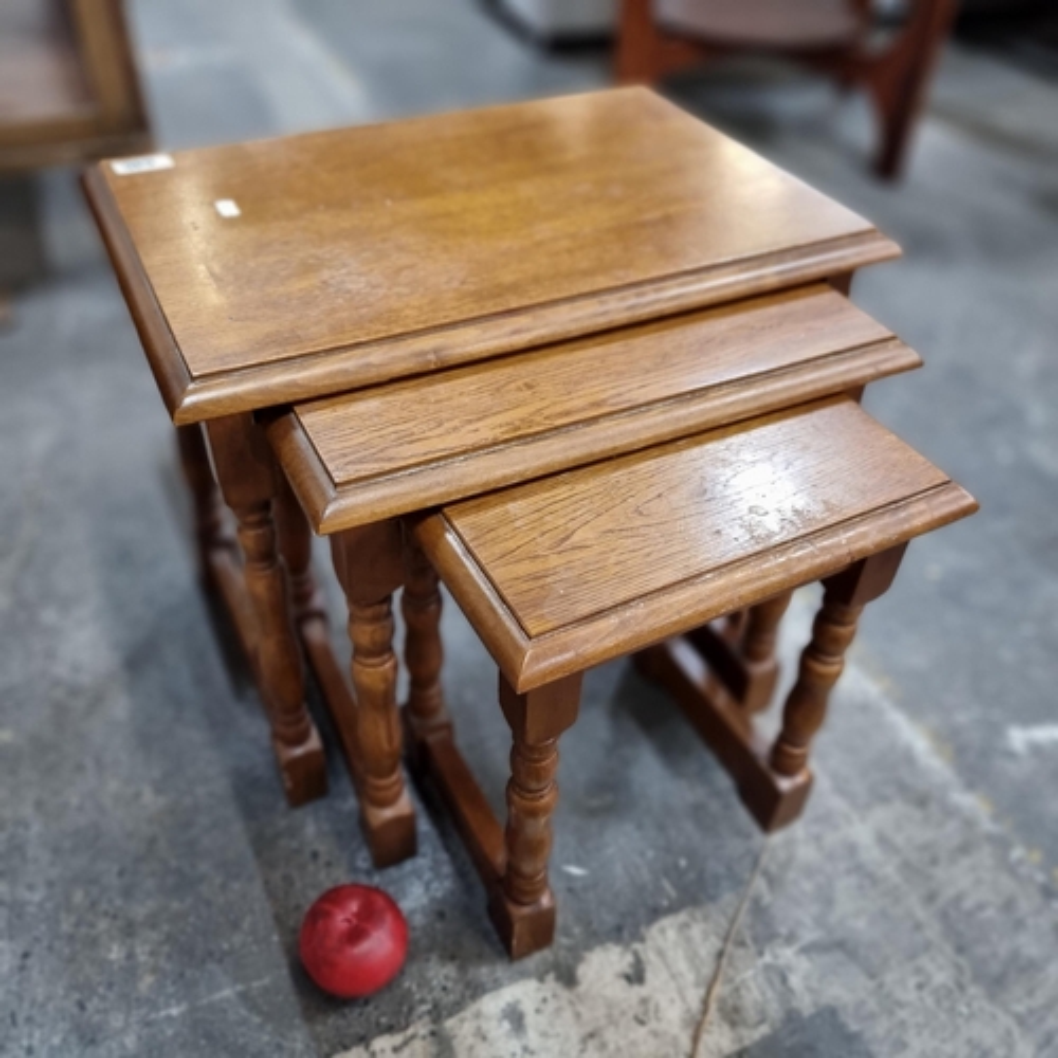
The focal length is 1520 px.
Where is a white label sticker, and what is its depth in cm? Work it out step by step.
Position in the image: (142, 163)
Endpoints: (111, 168), (174, 161)
Apparent size = sqrt((174 - 111)^2 + (168 - 161)^2) = 63 px
Real size ≈ 4.8 cm
Distance = focal length * real size / apparent size = 1520 * 4.8 / 63 = 115.8 cm
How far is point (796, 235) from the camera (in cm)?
111.4
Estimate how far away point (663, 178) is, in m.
1.18
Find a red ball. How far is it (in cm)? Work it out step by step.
Position in the image: (354, 940)
Endpoints: (333, 993), (371, 887)
Apparent size = sqrt((371 - 333)^2 + (993 - 887)^2) = 113 px
Real size ≈ 8.0 cm
Distance = focal length * real size / apparent size = 1520 * 8.0 / 113 = 107.6 cm
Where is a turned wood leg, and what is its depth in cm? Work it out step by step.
Position in the image: (267, 602)
Endpoints: (233, 415), (305, 800)
Apparent size = sqrt((305 - 233)^2 + (800 - 415)^2) = 392 px
Real size ≈ 28.7 cm
Distance = focal length * real size / apparent size = 1520 * 28.7 / 392 = 111.3 cm
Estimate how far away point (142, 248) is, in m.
1.05
